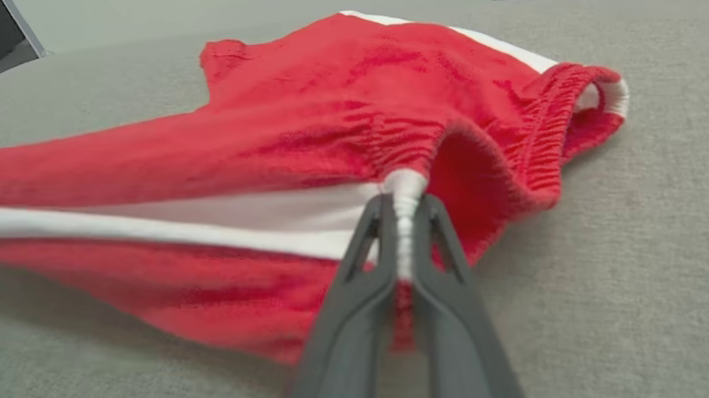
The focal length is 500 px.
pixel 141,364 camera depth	20.3 centimeters.
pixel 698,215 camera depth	17.5 centimeters.
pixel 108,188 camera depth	16.1 centimeters.
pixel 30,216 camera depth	17.3 centimeters.
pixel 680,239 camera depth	17.0 centimeters.
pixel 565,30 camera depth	31.7 centimeters.
